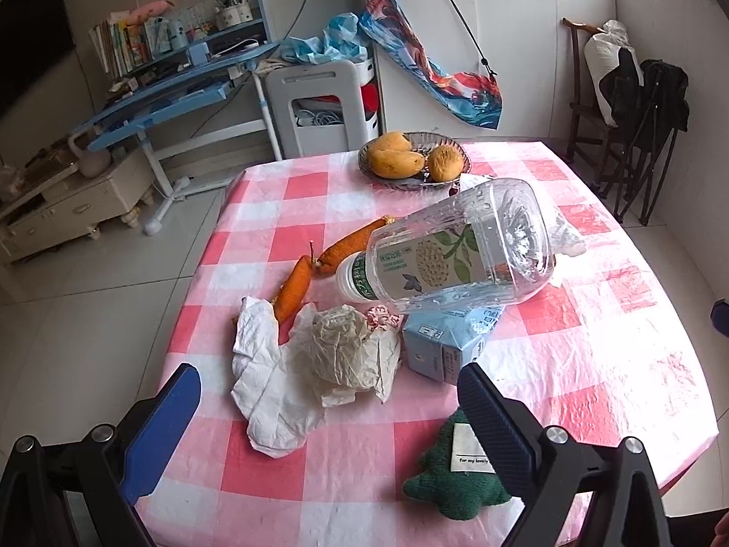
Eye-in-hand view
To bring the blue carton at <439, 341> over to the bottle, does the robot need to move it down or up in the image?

up

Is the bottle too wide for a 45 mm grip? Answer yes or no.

yes

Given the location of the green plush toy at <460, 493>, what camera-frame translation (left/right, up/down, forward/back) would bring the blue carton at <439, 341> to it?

right: 5 mm, down: 87 mm, back: 52 mm

